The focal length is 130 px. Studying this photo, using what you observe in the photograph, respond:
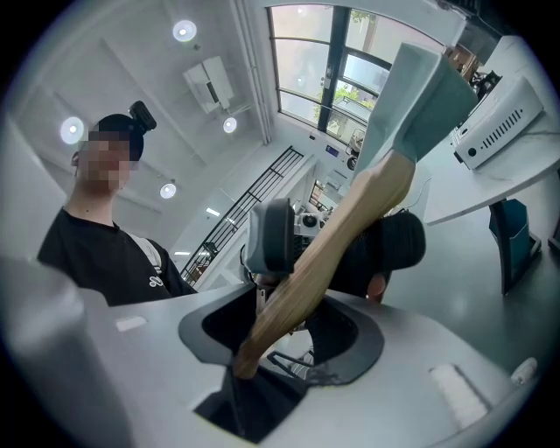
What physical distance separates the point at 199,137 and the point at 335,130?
4733 mm

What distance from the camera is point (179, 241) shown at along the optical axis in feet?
19.09

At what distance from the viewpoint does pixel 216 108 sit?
11.487ft

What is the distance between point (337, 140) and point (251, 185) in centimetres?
359.7

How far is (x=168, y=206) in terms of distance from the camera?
482.4 centimetres

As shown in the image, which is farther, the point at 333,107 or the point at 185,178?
the point at 185,178

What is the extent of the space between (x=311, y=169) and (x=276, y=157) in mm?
1539

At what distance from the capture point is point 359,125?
2814 millimetres

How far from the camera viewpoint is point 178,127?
307.9 cm

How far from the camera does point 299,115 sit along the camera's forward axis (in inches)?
156.08

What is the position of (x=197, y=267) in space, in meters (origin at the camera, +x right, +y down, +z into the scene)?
(-3.246, 1.788, 4.469)

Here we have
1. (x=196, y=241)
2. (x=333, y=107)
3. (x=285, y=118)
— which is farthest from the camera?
(x=196, y=241)

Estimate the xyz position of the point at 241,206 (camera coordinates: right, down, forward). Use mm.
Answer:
(-1565, -560, 5020)

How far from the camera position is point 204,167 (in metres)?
5.09

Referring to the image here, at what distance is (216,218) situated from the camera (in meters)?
6.92

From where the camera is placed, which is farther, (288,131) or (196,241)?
(196,241)

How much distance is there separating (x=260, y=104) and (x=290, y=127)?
1.34 meters

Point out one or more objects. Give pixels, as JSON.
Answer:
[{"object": "stove", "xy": [512, 115]}, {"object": "handle", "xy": [328, 255]}, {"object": "pan", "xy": [411, 97]}]
